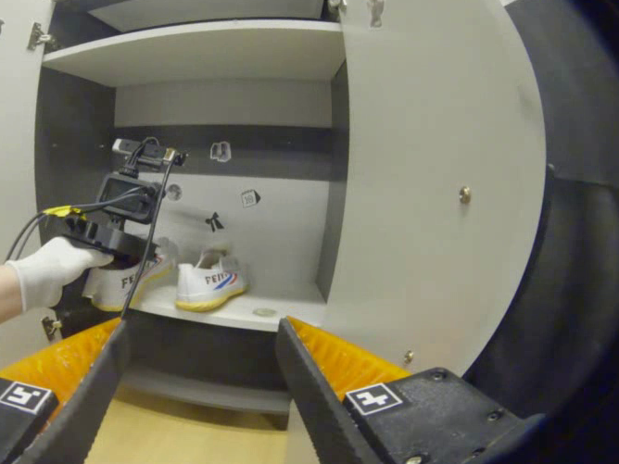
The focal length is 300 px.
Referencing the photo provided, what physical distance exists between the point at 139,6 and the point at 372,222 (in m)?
0.605

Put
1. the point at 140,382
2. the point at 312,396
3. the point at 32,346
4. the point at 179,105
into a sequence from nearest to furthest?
the point at 312,396 → the point at 32,346 → the point at 140,382 → the point at 179,105

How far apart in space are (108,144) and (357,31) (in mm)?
582

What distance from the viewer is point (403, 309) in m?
0.184

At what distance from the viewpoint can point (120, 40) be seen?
0.867ft

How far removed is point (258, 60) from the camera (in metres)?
0.413

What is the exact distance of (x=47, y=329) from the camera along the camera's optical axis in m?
0.347

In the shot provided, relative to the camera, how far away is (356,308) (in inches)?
11.04

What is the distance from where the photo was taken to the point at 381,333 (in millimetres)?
209

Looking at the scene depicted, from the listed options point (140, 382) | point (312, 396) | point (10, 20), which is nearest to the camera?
point (312, 396)

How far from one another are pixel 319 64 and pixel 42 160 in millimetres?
507

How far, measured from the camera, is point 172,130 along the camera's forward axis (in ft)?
1.812

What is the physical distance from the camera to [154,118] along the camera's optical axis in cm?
53.9

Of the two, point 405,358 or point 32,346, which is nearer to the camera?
point 405,358

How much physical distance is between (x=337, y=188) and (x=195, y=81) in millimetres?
396

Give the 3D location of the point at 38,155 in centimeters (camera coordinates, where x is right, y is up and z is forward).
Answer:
(-41.5, 13.8, 30.3)

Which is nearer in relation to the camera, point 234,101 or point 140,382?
point 140,382

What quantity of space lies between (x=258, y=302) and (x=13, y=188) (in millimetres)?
456

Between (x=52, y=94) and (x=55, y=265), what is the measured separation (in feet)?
1.226

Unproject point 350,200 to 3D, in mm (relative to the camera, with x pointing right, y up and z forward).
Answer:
(48, 39, 333)

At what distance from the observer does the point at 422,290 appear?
0.538ft

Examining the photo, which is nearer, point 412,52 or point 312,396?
point 312,396

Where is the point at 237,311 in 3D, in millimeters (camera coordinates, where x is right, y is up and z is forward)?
(-102, -139, 429)
